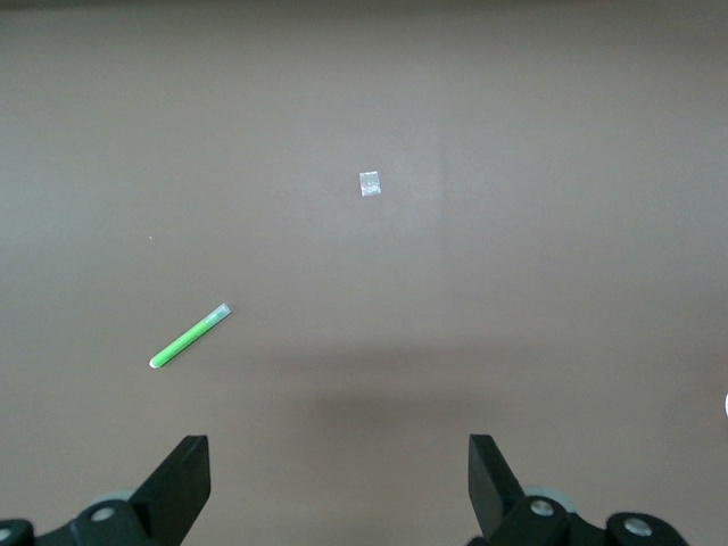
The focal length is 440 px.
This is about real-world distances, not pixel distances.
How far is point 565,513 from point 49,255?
67.9 centimetres

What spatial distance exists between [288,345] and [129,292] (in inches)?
8.80

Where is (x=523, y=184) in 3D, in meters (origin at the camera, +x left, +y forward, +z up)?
(-0.193, 0.542, 0.115)

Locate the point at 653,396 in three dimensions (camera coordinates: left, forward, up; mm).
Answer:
(-364, 556, -151)

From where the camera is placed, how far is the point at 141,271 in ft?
1.894

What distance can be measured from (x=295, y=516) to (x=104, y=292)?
1.300 feet

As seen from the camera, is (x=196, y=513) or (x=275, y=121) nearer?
(x=196, y=513)

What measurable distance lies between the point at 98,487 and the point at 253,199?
1.497ft

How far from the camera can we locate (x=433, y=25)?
53.0cm

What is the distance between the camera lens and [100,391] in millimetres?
595

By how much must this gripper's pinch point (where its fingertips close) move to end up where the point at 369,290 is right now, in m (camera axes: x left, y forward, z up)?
(-0.012, 0.399, 0.046)

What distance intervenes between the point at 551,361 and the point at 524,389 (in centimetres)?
4.9

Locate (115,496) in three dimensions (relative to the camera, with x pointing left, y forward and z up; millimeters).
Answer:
(353, 612, -306)

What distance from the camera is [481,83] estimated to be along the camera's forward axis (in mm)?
533

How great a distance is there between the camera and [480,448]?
0.453 feet

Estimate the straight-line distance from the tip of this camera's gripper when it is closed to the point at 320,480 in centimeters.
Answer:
47.7

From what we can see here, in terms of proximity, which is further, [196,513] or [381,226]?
[381,226]

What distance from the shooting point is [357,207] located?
0.555 metres

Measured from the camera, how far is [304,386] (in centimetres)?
57.9

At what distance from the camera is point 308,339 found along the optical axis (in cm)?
57.3

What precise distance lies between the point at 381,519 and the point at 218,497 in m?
0.224

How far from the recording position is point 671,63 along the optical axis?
1.704 ft

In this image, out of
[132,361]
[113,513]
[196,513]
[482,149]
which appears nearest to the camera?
[113,513]

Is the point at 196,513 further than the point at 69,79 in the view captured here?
No

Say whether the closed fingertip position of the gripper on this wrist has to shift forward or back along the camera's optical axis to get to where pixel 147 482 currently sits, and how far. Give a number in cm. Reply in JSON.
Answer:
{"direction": "back", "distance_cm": 4.5}

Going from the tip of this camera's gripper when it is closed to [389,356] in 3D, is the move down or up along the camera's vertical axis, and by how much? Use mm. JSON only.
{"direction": "down", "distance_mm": 39}

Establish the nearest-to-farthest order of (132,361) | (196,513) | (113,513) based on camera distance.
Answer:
(113,513)
(196,513)
(132,361)
